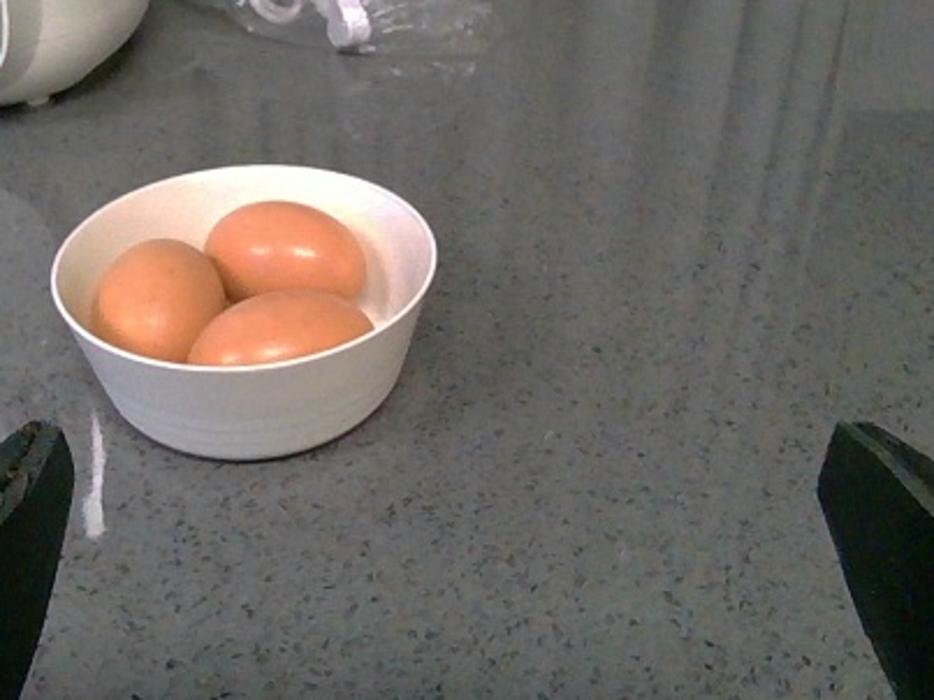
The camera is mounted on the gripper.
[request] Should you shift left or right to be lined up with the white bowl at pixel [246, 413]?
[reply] left
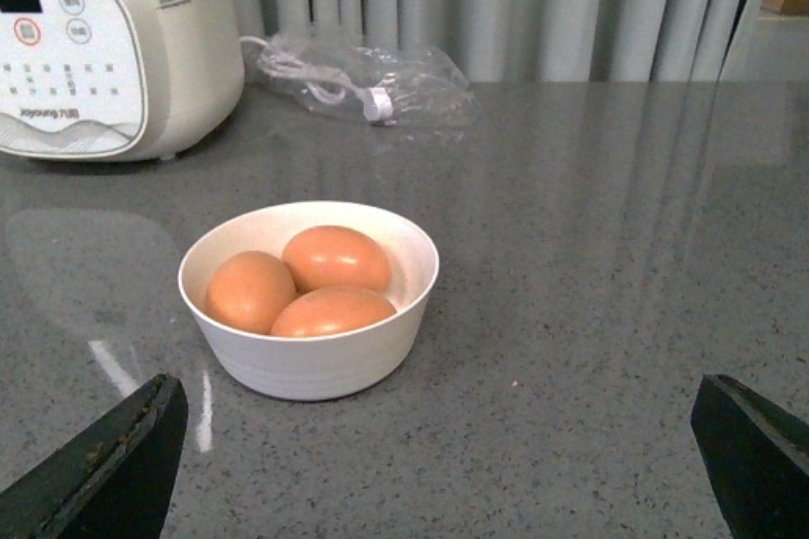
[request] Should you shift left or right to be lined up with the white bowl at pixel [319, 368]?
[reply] left
